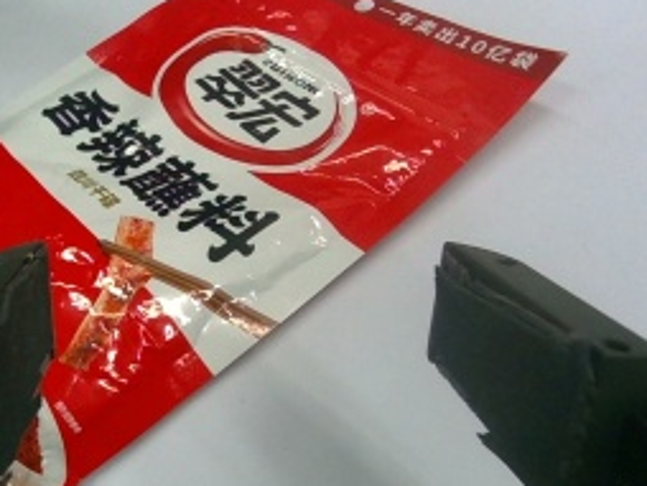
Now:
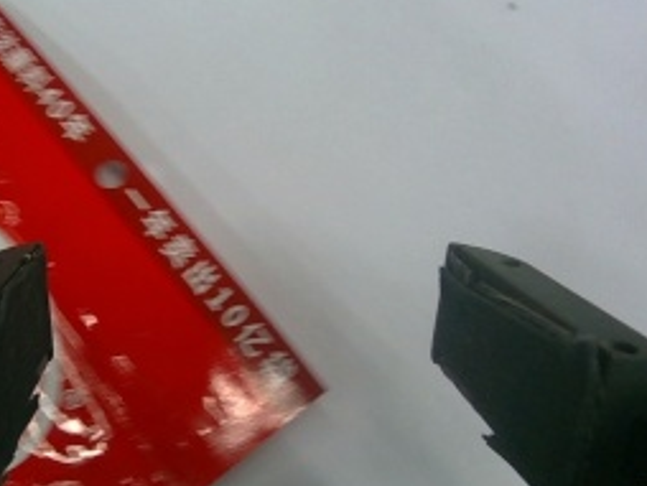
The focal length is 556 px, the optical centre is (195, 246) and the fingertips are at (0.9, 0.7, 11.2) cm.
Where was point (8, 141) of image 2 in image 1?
[288, 0]
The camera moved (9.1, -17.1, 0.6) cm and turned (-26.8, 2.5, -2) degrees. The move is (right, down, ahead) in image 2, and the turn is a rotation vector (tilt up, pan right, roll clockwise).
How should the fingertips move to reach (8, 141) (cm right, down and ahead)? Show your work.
Match in image 1: (288, 0)
Lens distortion: small
Corrected for the turn = (288, 0) rotated by (26.8, -2.5, 2) degrees = (316, -422)
Shift in y = -422 - 141 = -563 px
Pixels from centre = -422 - 246 = -668 px
Depth = (focal length * move down - pixels from centre * move ahead) / shift = (556 * (-17.1) - (-668) * 0.6) / (-563) = (-9507.6 - (-400.8)) / (-563) = -9106.8 / (-563) = 16.2 cm
Right of the camera = (x - centre x) * depth / focal length = (8 - 195) * 16.2 / 556 = -5.4 cm
Down from the camera = (y - centre y) * depth / focal length = (141 - 246) * 16.2 / 556 = -3.1 cm
Offset = (right, down, depth) - fingertips = (-5.4, -3.1, 16.2) - (0.9, 0.7, 11.2) = (-6.3, -3.8, 5.0) cm
Between the fingers? no
